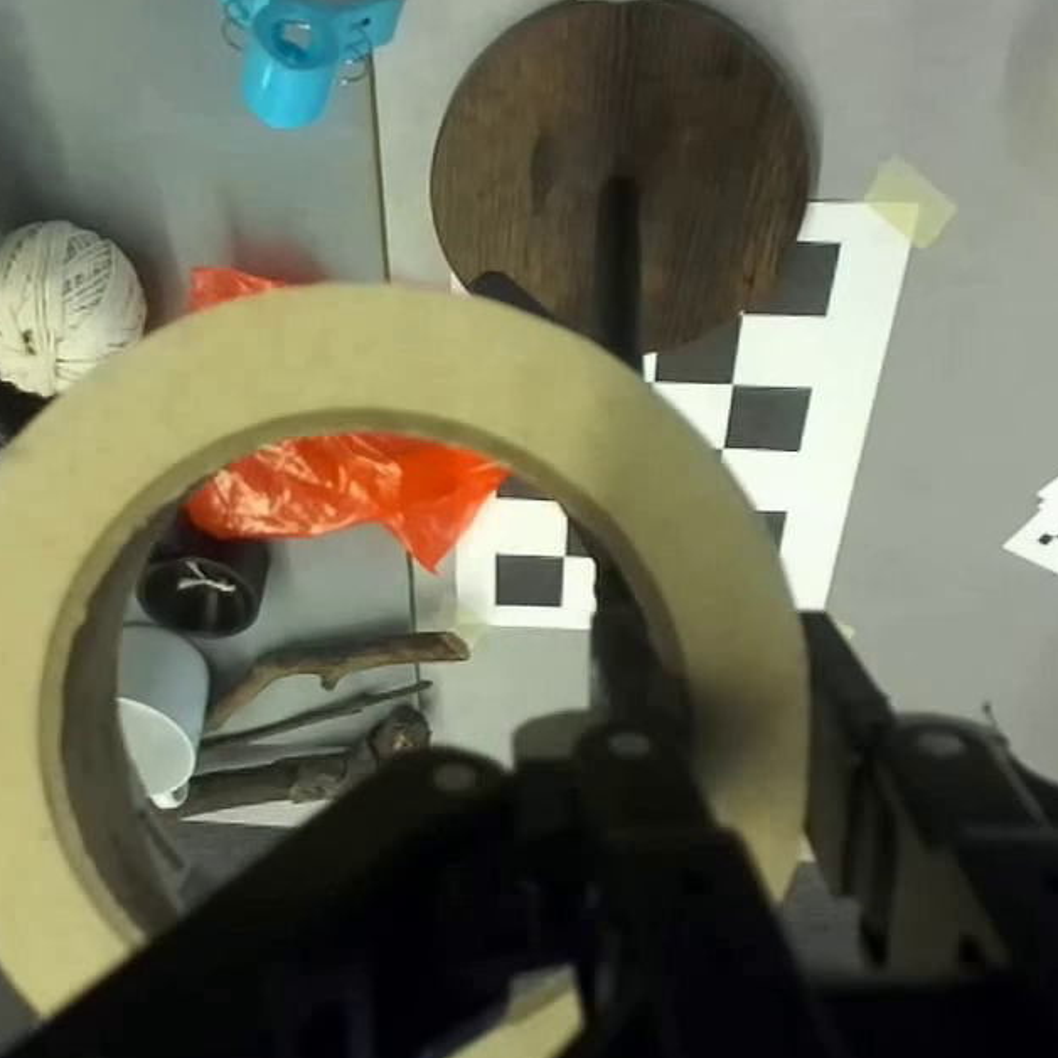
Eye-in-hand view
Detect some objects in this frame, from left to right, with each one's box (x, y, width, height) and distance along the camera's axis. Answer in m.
1. white paper cup: [118, 625, 93, 182], 0.753 m
2. orange plastic bag: [185, 268, 322, 303], 0.669 m
3. brown wooden stick: [202, 632, 268, 103], 0.759 m
4. checkerboard paper: [453, 204, 457, 424], 0.644 m
5. yellow sticky note: [864, 157, 93, 91], 0.569 m

